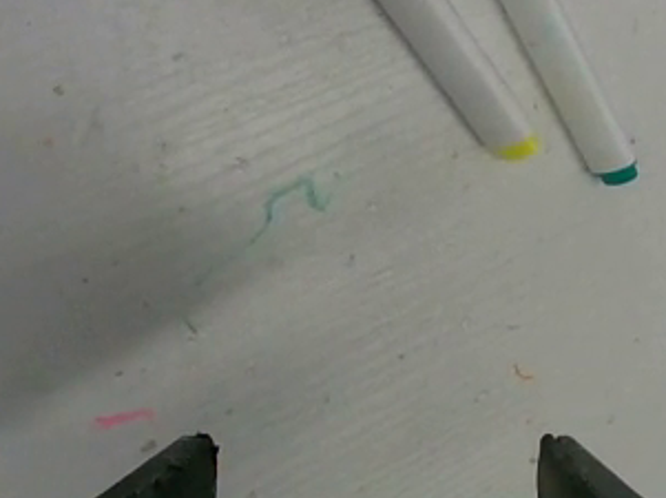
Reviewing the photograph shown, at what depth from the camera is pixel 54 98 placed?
0.171 meters

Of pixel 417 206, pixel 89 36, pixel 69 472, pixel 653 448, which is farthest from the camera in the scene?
pixel 653 448

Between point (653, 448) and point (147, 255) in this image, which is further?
point (653, 448)

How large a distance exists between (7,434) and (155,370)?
32 mm

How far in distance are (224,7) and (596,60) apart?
105mm

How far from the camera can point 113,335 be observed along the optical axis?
189 millimetres

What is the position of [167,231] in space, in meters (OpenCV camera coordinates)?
(-0.035, -0.003, 0.188)

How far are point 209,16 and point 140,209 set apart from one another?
4.1 centimetres

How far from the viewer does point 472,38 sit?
20.4 centimetres

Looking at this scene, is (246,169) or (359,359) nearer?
(246,169)

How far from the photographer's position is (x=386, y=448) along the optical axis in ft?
0.763

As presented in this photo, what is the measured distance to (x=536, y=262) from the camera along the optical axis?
24.0 cm

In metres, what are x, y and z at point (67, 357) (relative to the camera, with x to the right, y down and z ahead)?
(-0.055, 0.023, 0.186)

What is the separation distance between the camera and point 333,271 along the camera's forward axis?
0.210 meters

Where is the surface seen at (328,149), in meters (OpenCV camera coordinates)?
(-0.001, -0.022, 0.201)

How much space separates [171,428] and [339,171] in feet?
0.232

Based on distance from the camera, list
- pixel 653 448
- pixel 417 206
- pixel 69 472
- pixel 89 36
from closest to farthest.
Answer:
pixel 89 36 < pixel 69 472 < pixel 417 206 < pixel 653 448

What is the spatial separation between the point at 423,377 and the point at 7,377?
0.104 meters

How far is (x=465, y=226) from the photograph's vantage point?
8.85 inches

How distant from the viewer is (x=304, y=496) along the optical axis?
225 millimetres

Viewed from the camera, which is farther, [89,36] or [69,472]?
[69,472]

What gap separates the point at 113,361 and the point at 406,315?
74mm

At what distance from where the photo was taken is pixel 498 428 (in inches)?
9.87
